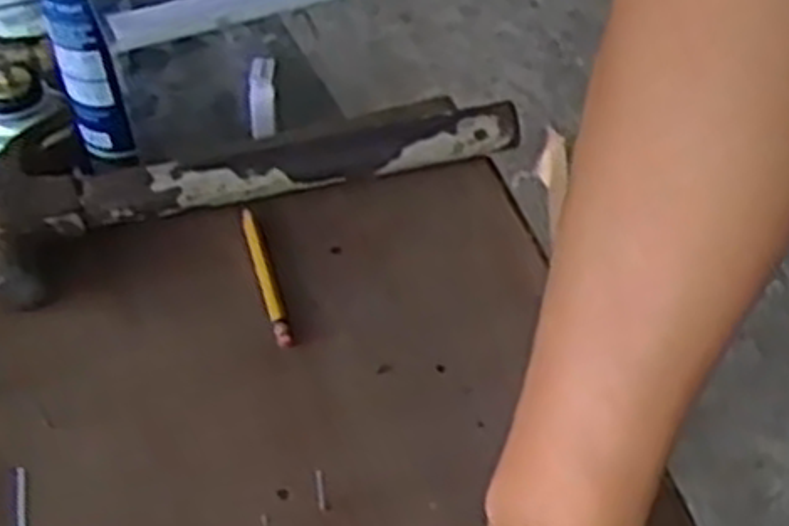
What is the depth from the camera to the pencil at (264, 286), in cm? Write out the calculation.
Edge pixels: (245, 208), (286, 347)
True size across the view: about 7.7 cm
Size in pixels = sqrt((286 - 245)^2 + (347 - 208)^2) = 145 px
Focal length: about 1190 px
Depth = focal length * true size / size in pixels = 1190 * 7.7 / 145 = 63.2 cm
